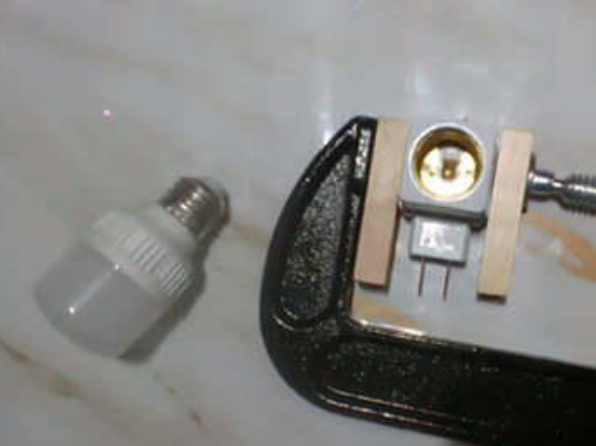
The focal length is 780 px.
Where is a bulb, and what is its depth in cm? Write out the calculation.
Position in the image: (116, 283)
Edge pixels: (64, 334), (216, 182)
Span in pixels = √((216 - 64)² + (334 - 182)²) = 215 px
Physical span ≈ 9.6 cm
Distance from the camera = focal length · physical span / span in pixels = 780 · 9.6 / 215 = 34.8 cm
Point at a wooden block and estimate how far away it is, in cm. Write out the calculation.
Position in the image: (376, 250)
Edge pixels: (370, 285), (396, 120)
Span in pixels = √((396 - 370)² + (285 - 120)²) = 167 px
Physical span ≈ 7.5 cm
Distance from the camera = focal length · physical span / span in pixels = 780 · 7.5 / 167 = 35.0 cm
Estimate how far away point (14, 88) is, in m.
0.380
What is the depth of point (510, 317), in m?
0.375
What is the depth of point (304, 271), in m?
0.362
